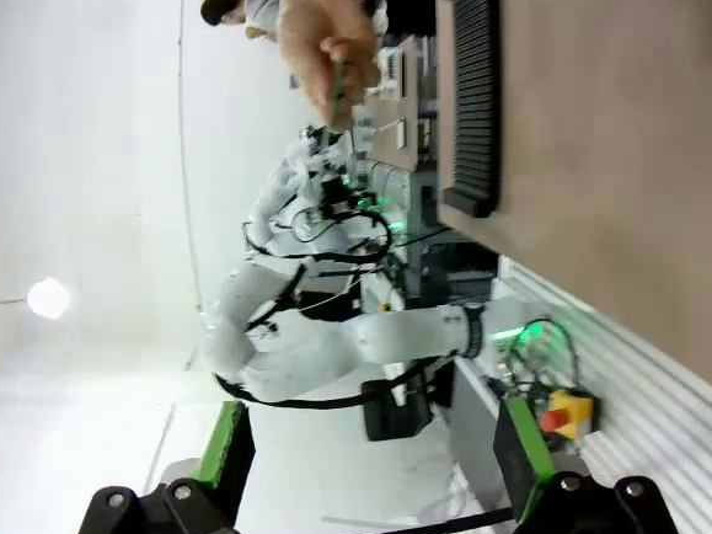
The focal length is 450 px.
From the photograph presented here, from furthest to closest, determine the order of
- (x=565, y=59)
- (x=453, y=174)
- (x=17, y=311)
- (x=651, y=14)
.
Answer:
(x=17, y=311) → (x=453, y=174) → (x=565, y=59) → (x=651, y=14)

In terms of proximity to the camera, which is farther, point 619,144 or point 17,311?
point 17,311

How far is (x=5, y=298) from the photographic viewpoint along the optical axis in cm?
451.3

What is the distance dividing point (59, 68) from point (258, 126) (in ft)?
8.24

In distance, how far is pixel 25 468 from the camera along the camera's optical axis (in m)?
2.76

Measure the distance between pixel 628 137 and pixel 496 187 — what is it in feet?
1.13

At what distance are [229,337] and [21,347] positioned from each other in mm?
5649

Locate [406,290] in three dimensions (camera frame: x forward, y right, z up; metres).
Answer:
(2.155, 0.247, -0.117)

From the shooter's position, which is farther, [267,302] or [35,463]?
[35,463]

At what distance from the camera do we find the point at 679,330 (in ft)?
1.20

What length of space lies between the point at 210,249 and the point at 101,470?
110.11 inches

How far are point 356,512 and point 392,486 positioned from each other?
36.6cm

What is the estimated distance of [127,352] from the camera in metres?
4.75

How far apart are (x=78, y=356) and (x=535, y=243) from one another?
215.99 inches

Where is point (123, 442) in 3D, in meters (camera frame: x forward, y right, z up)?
(3.300, -2.050, -1.521)

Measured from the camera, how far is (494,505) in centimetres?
100.7

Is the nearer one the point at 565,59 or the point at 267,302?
the point at 565,59

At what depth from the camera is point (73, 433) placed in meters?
3.30

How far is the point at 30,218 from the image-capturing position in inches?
169.70

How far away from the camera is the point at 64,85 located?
3.92 m

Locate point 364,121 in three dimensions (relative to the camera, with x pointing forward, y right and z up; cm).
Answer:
(272.6, 5.4, 93.2)

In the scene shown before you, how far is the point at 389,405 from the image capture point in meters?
2.76

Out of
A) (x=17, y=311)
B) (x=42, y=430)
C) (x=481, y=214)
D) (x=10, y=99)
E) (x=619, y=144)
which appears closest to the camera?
(x=619, y=144)
